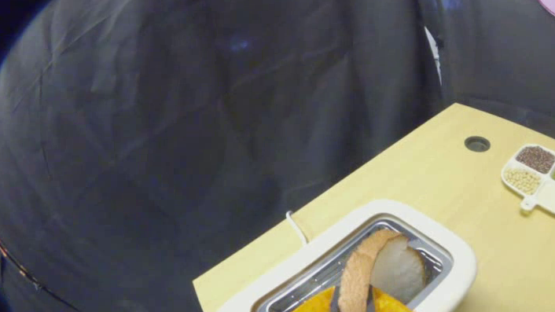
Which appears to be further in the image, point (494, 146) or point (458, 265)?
point (494, 146)

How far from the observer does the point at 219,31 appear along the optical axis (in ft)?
1.691

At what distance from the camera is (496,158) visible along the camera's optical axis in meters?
0.351

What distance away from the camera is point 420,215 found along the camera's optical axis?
0.566ft

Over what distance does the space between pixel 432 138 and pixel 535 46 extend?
0.387m

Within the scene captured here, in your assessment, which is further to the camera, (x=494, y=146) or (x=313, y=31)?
(x=313, y=31)

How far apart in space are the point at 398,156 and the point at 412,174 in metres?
0.071

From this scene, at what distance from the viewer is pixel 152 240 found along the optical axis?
682 millimetres

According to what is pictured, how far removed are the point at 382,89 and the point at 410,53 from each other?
14.3 cm

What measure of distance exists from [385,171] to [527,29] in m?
0.531

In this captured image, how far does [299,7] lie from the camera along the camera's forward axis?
526 mm

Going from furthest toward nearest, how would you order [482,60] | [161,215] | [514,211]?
[161,215], [482,60], [514,211]

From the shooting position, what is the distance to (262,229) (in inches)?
29.86

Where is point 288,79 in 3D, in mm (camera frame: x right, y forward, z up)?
(17, 604, 211)

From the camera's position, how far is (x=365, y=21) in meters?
0.551

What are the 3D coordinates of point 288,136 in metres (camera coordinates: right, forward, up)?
(0.025, 0.665, 0.058)

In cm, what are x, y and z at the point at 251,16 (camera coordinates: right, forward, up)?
(-8.8, 51.5, 36.9)

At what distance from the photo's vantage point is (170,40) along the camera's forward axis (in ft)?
1.612

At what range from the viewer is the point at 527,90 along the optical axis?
0.391m

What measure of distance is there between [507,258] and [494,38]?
22.93 inches

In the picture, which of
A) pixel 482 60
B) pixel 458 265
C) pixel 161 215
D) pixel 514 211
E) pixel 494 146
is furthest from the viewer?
pixel 161 215

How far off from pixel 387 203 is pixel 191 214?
0.606m
